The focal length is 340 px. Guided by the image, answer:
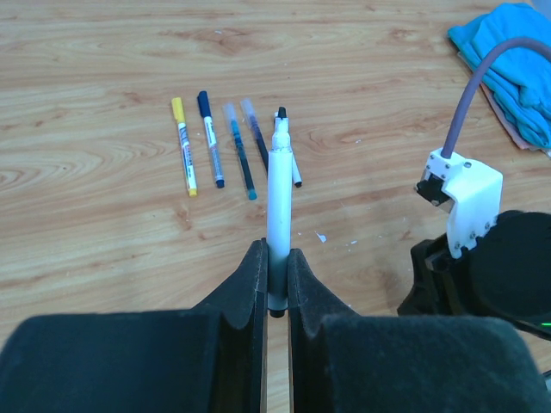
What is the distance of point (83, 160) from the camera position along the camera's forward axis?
395 mm

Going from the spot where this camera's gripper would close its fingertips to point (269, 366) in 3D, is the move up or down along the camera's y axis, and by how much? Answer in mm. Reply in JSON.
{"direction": "down", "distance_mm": 22}

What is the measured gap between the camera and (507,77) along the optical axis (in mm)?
545

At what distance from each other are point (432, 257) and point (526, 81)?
45.8 centimetres

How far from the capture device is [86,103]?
422 millimetres

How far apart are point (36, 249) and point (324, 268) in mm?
315

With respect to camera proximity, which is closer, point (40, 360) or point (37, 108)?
point (40, 360)

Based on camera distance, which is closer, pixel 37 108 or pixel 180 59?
pixel 37 108

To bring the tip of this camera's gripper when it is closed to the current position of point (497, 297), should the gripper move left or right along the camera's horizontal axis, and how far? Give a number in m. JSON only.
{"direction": "right", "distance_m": 0.151}

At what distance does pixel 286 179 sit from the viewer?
0.409 feet

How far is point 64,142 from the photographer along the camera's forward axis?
0.40 meters

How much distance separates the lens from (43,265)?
1.136 ft

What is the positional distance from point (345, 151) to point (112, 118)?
0.31m

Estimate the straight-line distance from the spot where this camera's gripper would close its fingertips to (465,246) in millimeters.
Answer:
184

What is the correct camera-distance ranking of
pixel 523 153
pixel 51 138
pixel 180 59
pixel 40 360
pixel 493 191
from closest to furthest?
pixel 40 360
pixel 493 191
pixel 51 138
pixel 180 59
pixel 523 153

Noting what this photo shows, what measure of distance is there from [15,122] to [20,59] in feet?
0.32

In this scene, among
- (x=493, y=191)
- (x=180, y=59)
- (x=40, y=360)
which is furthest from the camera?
(x=180, y=59)

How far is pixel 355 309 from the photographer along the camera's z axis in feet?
1.29

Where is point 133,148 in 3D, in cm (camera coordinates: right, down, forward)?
(-18.2, -7.5, 41.2)

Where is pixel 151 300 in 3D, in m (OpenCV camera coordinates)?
(-0.136, 0.096, 0.354)

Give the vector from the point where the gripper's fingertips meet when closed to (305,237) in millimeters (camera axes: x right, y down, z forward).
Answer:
(31, 16, 264)

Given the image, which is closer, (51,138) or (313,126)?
(51,138)

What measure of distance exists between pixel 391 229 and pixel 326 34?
0.34 metres

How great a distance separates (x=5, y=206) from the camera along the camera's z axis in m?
0.36

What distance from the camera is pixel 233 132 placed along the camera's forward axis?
442mm

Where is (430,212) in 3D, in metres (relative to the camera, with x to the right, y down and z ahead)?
(0.206, 0.005, 0.462)

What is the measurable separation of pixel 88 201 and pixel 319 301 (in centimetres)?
37.3
